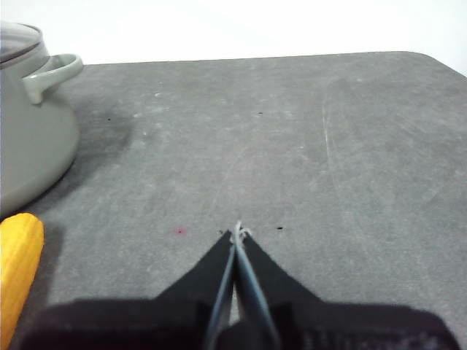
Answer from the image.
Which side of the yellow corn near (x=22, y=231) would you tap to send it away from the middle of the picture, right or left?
right
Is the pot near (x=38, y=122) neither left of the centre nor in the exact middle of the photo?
no
